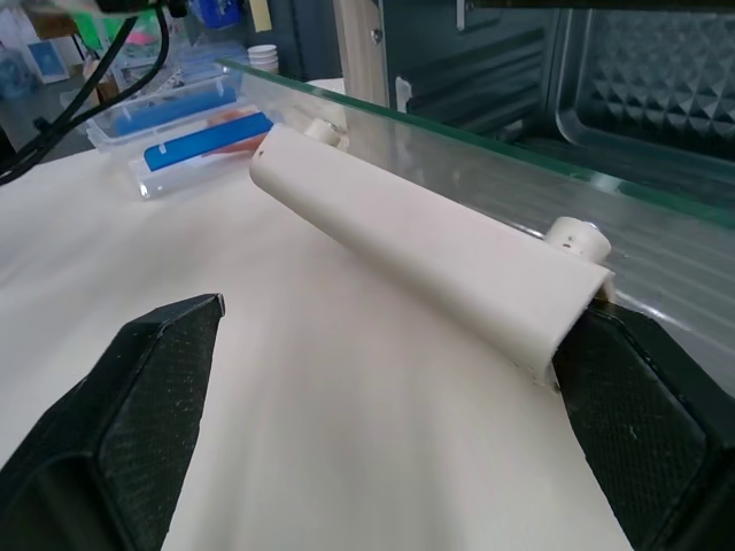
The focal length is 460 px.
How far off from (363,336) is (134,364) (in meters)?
0.193

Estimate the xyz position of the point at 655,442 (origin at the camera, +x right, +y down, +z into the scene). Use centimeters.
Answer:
(4.2, 2.4, 6.4)

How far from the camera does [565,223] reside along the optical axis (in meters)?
0.097

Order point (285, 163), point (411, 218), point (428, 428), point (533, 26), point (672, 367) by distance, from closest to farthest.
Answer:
1. point (672, 367)
2. point (411, 218)
3. point (285, 163)
4. point (428, 428)
5. point (533, 26)

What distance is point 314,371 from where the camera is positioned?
9.47 inches

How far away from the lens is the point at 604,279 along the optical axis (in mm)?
79

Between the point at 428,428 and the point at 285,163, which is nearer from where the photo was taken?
the point at 285,163

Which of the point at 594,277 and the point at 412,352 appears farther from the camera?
the point at 412,352

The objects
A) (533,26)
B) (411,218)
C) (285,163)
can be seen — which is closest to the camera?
(411,218)

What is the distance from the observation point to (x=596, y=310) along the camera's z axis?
0.263ft

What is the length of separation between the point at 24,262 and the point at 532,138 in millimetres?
432

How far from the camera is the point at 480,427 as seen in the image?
19.8 centimetres

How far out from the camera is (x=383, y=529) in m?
0.168

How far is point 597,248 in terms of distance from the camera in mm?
92

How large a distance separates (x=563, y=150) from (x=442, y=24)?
0.144m

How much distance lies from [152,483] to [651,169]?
1.134 feet

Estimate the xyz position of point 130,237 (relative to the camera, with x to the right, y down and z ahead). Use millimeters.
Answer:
(-206, -32, 400)

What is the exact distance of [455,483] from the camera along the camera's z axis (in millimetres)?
180

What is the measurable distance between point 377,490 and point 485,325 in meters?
0.121

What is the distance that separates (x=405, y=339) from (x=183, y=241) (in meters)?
0.229

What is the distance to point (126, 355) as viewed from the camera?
6.9 cm

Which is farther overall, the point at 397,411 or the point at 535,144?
the point at 535,144

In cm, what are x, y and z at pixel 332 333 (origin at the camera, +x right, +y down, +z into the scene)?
(-1.6, 3.5, 26.3)
